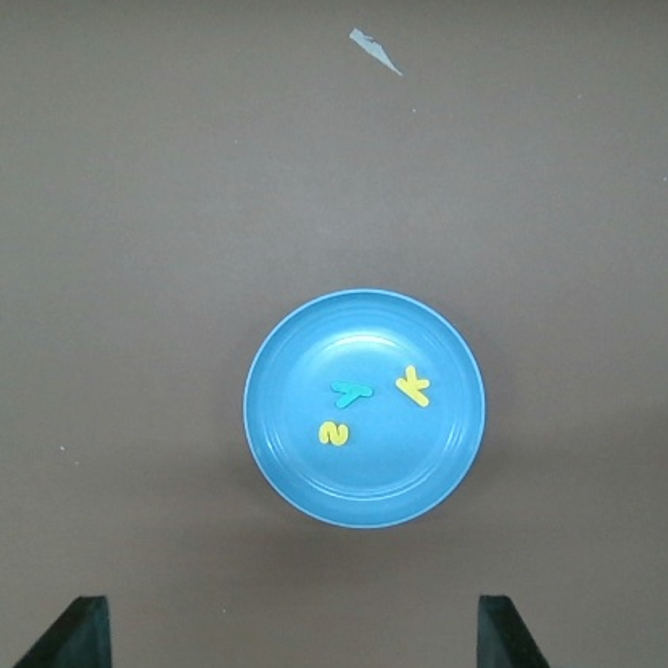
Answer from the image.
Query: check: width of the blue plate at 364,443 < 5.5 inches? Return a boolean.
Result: False
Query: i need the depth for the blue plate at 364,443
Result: 20.9 inches.
